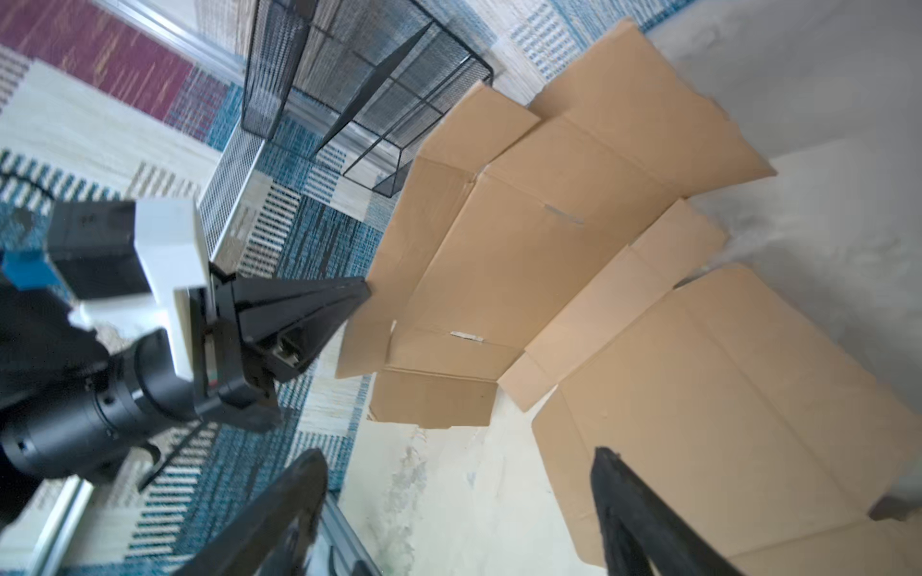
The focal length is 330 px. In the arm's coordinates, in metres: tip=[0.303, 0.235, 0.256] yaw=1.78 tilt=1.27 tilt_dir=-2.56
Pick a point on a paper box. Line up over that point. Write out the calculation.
Paper box: pixel (698, 374)
Where the gripper would land: (718, 504)
Error right in the picture ~ 0.022 m (measured in the arm's xy plane; from this camera angle, the point appears left of the landing spot)
Error up in the picture ~ 0.078 m
Picture right, in the arm's axes = (cos(yaw), sin(yaw)) = (cos(1.78), sin(1.78)) = (-0.208, 0.978)
Picture up, in the arm's axes = (-sin(yaw), cos(yaw)) = (-0.978, -0.208)
Move = error right * picture right + error up * picture up = 0.022 * (-0.208, 0.978) + 0.078 * (-0.978, -0.208) = (-0.081, 0.005) m
Goal = tip + move = (0.303, 0.235) + (-0.081, 0.005) = (0.222, 0.240) m
Length of the move = sqrt((-0.081)**2 + 0.005**2) = 0.081 m
Already lined up (within 0.02 m)? 0.081 >= 0.02, so no
